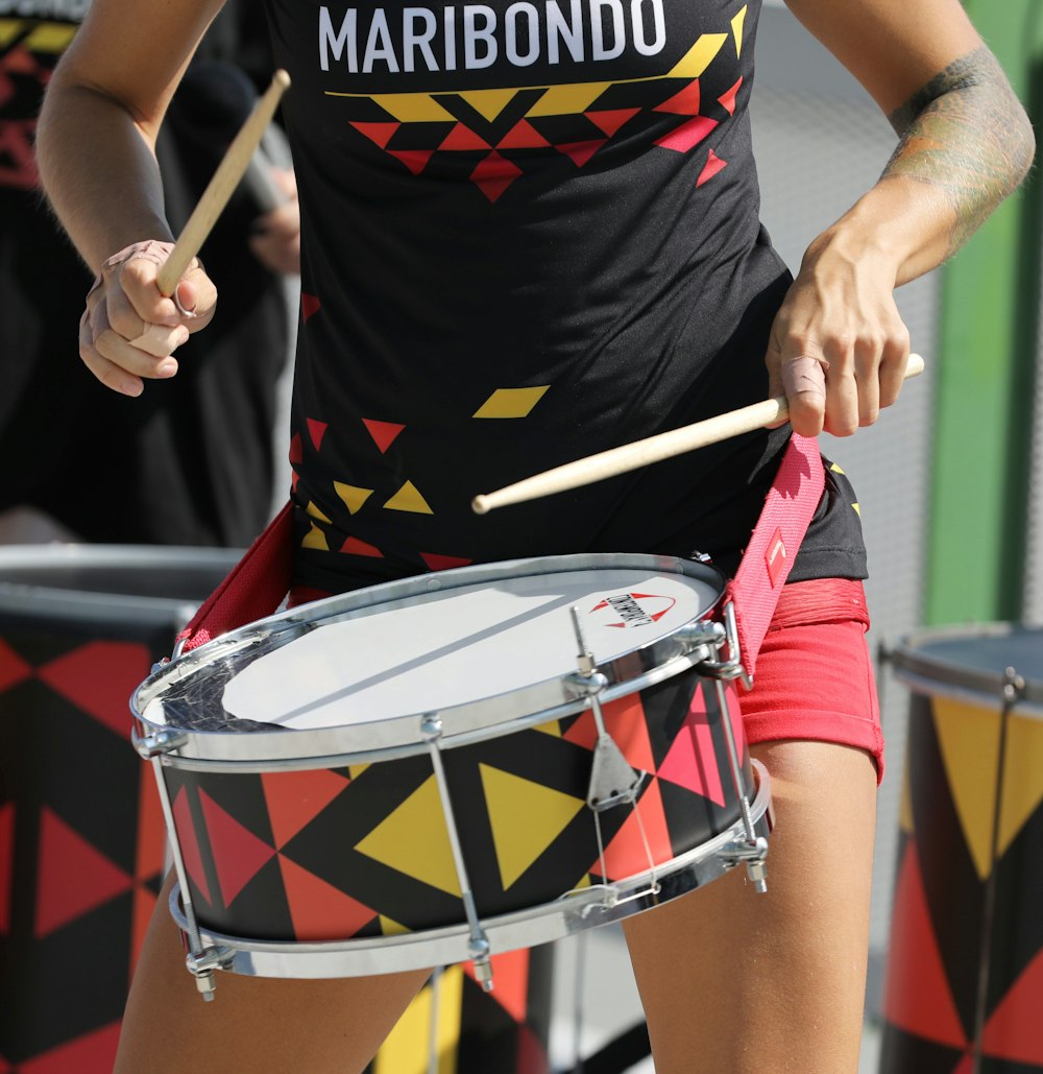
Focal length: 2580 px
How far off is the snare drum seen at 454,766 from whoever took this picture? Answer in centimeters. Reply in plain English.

The distance between the lens and the snare drum seen at 454,766 is 152.9 centimeters.

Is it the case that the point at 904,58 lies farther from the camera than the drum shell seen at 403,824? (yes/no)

yes

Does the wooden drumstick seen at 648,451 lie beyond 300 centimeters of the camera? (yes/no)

no

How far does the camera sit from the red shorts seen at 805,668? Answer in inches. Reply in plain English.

The distance between the lens and the red shorts seen at 805,668 is 66.7 inches.

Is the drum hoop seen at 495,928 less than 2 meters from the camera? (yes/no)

yes

